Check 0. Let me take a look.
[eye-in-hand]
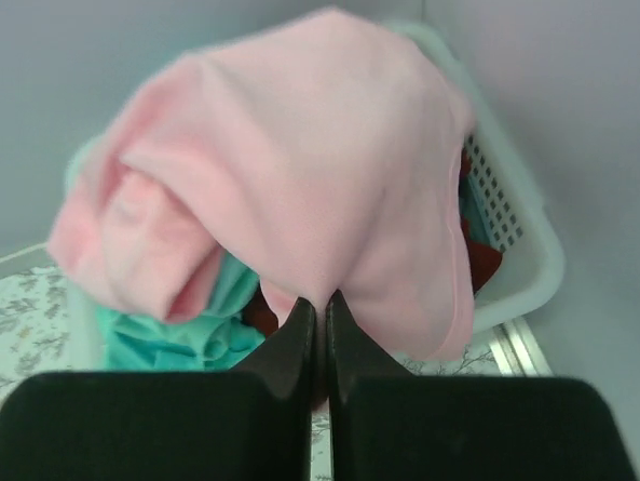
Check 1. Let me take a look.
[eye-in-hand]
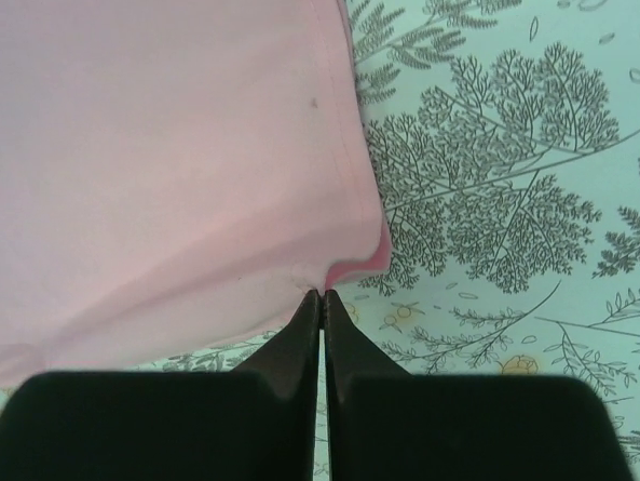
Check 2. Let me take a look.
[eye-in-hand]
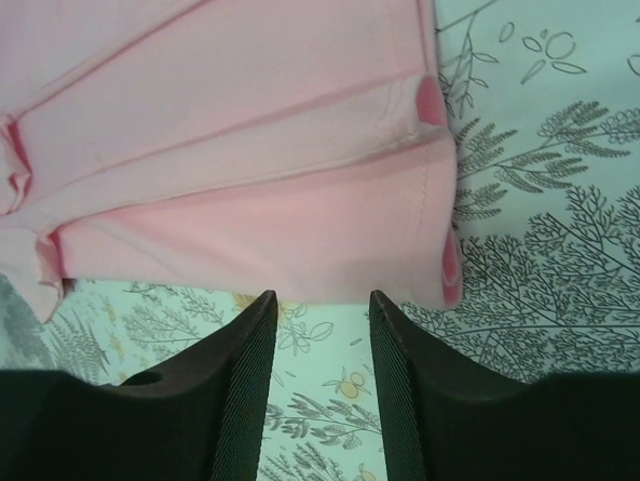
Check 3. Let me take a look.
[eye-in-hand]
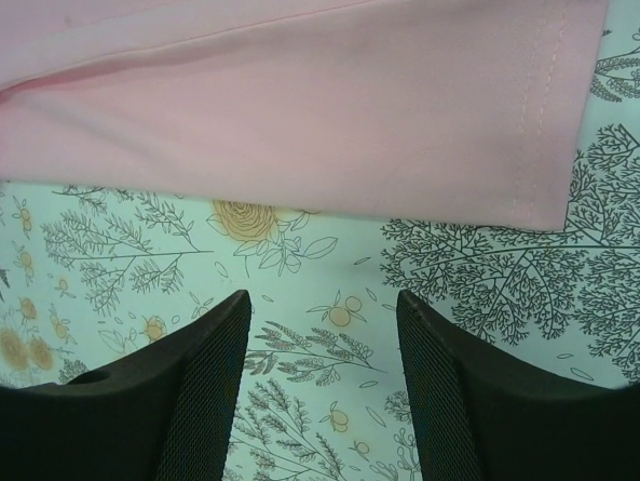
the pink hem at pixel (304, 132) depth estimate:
200 millimeters
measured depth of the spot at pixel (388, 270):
198 millimeters
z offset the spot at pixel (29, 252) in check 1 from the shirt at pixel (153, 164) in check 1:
42 millimeters
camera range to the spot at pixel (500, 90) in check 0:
290 millimeters
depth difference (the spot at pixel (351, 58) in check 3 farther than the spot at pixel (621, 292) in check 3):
24 millimeters
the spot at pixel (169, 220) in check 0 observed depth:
222 millimeters
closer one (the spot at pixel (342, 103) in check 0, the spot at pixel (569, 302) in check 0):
the spot at pixel (342, 103) in check 0
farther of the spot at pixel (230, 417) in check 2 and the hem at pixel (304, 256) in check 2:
the hem at pixel (304, 256) in check 2
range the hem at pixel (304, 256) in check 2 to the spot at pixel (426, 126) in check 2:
94 millimeters
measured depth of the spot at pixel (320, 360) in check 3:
227 millimeters
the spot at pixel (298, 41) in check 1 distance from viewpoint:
175 millimeters
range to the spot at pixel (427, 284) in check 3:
191 millimeters
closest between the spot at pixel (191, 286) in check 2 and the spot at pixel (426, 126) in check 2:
the spot at pixel (426, 126) in check 2
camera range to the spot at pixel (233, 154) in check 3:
220 millimeters
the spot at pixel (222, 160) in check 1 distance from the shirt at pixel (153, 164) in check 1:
37 millimeters
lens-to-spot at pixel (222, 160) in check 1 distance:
204 millimeters
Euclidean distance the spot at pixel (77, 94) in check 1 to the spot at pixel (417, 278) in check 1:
190 millimeters
